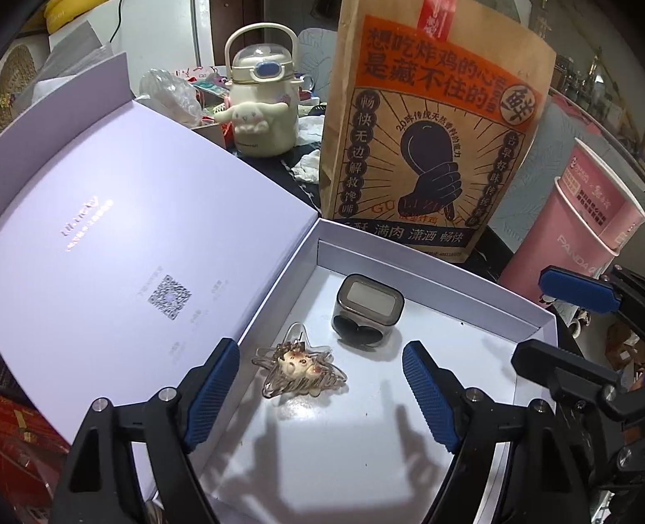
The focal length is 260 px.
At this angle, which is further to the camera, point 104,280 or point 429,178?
point 429,178

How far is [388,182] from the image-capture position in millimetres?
173

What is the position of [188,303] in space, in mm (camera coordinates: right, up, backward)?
(-71, -21, -123)

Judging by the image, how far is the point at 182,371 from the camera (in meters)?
0.107

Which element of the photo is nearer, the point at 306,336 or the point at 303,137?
the point at 306,336

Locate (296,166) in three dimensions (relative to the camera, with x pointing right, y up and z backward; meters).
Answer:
(-0.034, 0.126, -0.321)

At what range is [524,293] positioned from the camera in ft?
0.594

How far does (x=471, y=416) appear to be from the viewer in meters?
0.061

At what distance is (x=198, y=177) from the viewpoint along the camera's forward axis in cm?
15.5

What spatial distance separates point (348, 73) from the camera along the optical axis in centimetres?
11.3

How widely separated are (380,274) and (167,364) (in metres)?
0.165

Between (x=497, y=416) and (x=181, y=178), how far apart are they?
8.15 inches

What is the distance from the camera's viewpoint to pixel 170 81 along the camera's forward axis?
205mm

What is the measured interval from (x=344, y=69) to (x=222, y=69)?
655mm

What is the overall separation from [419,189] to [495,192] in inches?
2.79

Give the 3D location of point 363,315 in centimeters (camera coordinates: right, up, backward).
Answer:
(2.6, -3.4, -15.7)

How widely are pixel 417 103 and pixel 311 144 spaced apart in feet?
0.871

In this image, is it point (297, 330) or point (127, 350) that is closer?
point (127, 350)

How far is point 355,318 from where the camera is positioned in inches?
6.32

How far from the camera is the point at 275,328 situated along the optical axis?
0.177 m

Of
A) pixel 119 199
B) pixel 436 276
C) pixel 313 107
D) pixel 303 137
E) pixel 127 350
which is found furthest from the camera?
pixel 313 107

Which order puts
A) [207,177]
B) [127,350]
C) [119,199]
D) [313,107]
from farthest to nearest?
[313,107]
[207,177]
[119,199]
[127,350]

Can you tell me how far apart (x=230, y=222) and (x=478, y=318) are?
0.210 m
